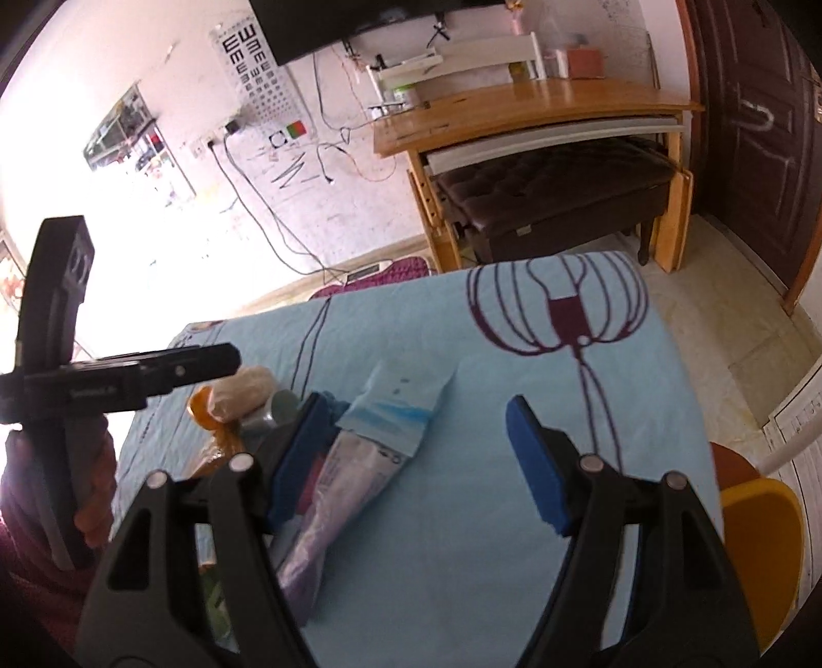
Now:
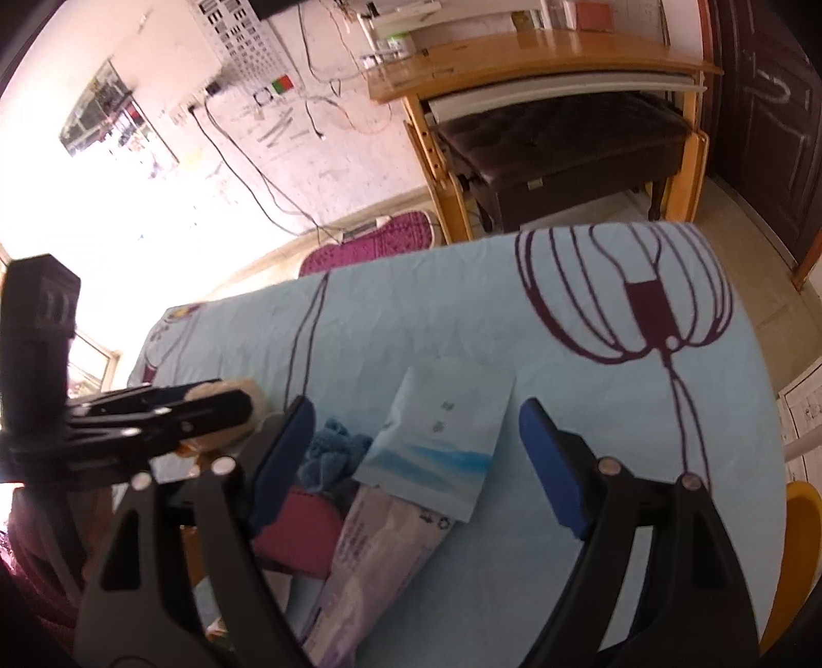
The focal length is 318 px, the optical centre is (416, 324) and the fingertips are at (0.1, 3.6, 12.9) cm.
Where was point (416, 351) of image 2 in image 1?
[388, 347]
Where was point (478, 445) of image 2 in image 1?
[423, 404]
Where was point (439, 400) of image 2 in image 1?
[400, 377]
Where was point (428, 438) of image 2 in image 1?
[389, 398]
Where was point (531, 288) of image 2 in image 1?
[474, 305]
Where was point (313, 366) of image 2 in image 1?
[314, 360]
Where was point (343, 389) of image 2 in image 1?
[336, 375]
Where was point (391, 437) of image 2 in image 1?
[364, 399]
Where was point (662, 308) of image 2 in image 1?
[578, 315]
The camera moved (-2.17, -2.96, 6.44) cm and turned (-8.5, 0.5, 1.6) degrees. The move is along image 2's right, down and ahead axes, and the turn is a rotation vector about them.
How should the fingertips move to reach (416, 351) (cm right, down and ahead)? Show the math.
Same point in image 1: (388, 347)
Lens distortion: small
Corrected for the turn = (388, 347) rotated by (8.5, -0.5, -1.6) degrees = (385, 301)
Parallax in y = 301 - 351 = -50 px
Pixels from centre = 301 - 324 = -23 px
Depth = (focal length * move down - pixels from centre * move ahead) / parallax = (318 * (-2.96) - (-23) * 6.44) / (-50) = (-941.28 - (-148.12)) / (-50) = -793.16 / (-50) = 15.9 cm
Right of the camera = (x - centre x) * depth / focal length = (416 - 416) * 15.9 / 318 = 0.0 cm
Down from the camera = (y - centre y) * depth / focal length = (351 - 324) * 15.9 / 318 = 1.4 cm
From the fingertips = (right, down, depth) - fingertips = (0.0, 1.4, 15.9) - (0.1, 3.6, 12.9) = (-0.1, -2.2, 3.0) cm
Is that point where the fingertips would close? no
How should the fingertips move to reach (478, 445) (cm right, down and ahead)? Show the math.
Same point in image 1: (423, 404)
Lens distortion: small
Corrected for the turn = (423, 404) rotated by (8.5, -0.5, -1.6) degrees = (422, 355)
Parallax in y = 355 - 445 = -90 px
Pixels from centre = 355 - 324 = 31 px
Depth = (focal length * move down - pixels from centre * move ahead) / parallax = (318 * (-2.96) - 31 * 6.44) / (-90) = (-941.28 - 199.64) / (-90) = -1140.92 / (-90) = 12.7 cm
Right of the camera ~ 2.6 cm
Down from the camera ~ 5.2 cm
From the fingertips = (right, down, depth) - fingertips = (2.6, 5.2, 12.7) - (0.1, 3.6, 12.9) = (2.5, 1.6, -0.2) cm
Is that point where the fingertips would close? maybe
